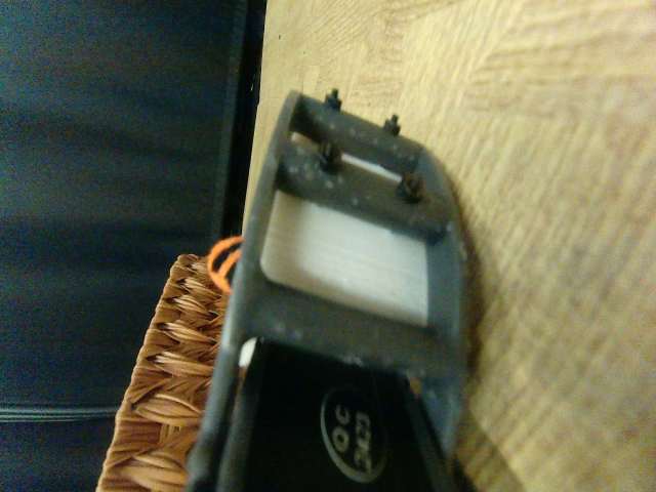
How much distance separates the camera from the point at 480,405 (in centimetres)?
6.9

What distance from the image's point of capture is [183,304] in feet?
0.68

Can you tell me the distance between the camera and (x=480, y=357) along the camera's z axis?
70mm

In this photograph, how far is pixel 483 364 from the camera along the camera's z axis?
0.229 ft

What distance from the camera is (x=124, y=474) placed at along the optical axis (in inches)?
4.19

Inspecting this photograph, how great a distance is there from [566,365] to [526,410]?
0.041 ft

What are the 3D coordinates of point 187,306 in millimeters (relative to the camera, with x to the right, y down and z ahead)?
(-66, 51, 206)

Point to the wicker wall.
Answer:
(172, 361)

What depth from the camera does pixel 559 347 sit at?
0.06 m

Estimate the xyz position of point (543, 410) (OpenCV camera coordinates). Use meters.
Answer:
(0.046, 0.033, 0.057)

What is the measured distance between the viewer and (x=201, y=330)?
0.19 metres

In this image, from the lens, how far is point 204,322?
0.20 m

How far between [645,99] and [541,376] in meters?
0.05
